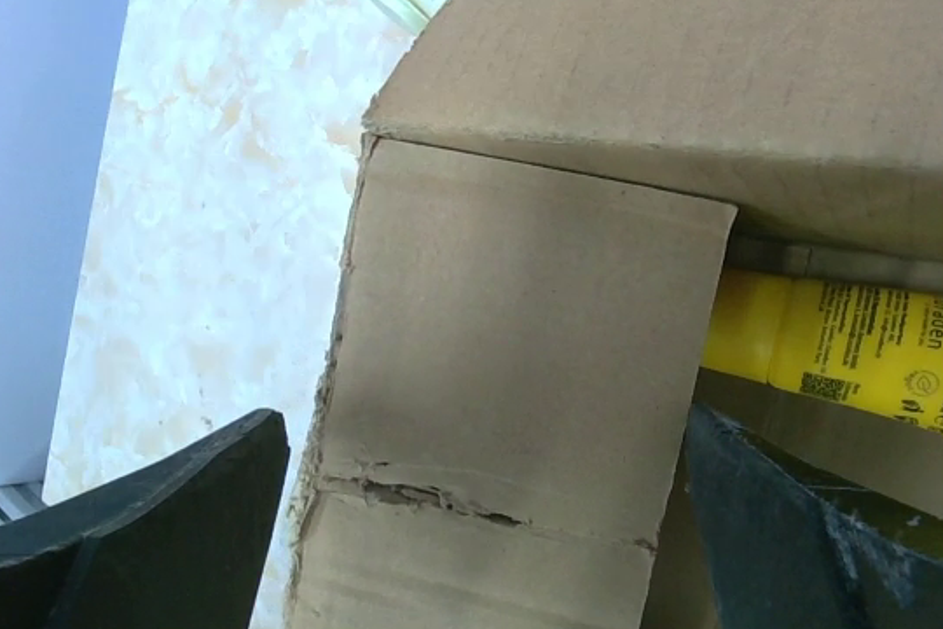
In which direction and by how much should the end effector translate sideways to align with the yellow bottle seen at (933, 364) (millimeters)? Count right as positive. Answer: +101
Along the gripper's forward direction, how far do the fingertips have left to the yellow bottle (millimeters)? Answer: 11
